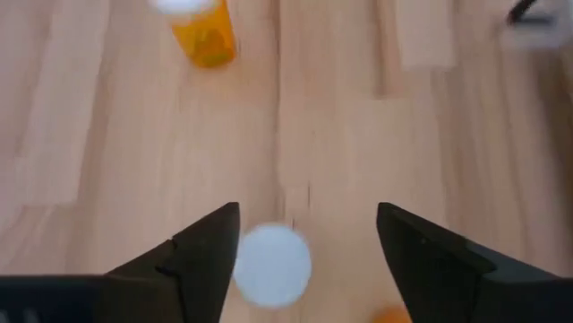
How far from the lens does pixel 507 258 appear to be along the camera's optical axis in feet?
0.213

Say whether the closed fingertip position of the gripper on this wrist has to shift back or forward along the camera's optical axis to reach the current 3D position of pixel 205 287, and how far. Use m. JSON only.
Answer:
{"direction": "back", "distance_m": 0.038}

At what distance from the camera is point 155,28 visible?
23.1 cm

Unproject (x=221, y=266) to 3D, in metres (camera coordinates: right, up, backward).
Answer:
(-0.018, -0.029, -0.083)

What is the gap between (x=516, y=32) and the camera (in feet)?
0.741

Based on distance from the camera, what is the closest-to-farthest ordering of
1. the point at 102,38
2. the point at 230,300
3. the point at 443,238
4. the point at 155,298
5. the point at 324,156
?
1. the point at 155,298
2. the point at 443,238
3. the point at 230,300
4. the point at 324,156
5. the point at 102,38

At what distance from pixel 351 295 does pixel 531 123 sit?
0.177 meters

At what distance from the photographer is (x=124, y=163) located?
0.203 meters

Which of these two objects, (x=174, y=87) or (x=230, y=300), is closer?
(x=230, y=300)

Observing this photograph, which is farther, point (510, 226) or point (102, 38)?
point (102, 38)

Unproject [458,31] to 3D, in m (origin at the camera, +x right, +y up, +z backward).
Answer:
(0.137, 0.103, -0.227)

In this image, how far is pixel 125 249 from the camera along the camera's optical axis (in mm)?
188

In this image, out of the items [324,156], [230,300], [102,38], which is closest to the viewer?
[230,300]

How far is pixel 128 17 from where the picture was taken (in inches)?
9.22

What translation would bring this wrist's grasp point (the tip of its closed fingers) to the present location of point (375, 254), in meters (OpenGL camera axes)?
(0.047, -0.040, -0.077)

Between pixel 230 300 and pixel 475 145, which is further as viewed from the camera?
pixel 475 145

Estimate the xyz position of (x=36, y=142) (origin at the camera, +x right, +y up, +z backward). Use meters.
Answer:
(-0.179, 0.015, -0.208)

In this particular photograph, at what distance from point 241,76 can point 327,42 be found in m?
0.072

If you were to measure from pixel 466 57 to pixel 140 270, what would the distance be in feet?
0.838

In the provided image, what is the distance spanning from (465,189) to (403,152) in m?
0.047

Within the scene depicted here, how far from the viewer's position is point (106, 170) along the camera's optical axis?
7.94 inches

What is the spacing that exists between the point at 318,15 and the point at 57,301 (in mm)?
245

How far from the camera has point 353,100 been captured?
21.3 cm

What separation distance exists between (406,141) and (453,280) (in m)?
0.152

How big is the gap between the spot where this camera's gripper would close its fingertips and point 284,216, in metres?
0.086

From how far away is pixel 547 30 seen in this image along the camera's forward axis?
22.6 cm

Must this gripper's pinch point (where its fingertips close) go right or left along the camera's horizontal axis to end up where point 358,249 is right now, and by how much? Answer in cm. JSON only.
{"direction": "right", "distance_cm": 3.7}
